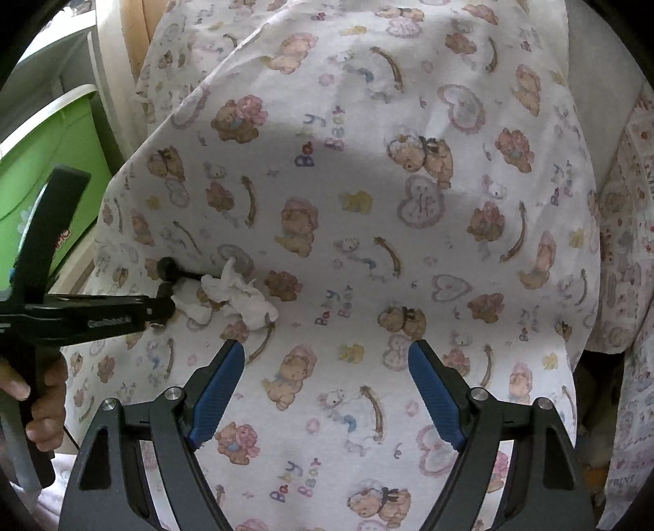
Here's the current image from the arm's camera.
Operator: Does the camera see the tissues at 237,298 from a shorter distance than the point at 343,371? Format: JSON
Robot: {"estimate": false}
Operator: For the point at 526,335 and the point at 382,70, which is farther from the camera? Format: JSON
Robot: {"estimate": "point at 526,335"}
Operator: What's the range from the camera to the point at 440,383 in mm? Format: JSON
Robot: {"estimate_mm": 77}
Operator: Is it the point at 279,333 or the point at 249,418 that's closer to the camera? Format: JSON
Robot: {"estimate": "point at 249,418"}
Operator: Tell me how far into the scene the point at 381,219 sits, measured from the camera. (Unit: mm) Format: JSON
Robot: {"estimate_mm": 135}
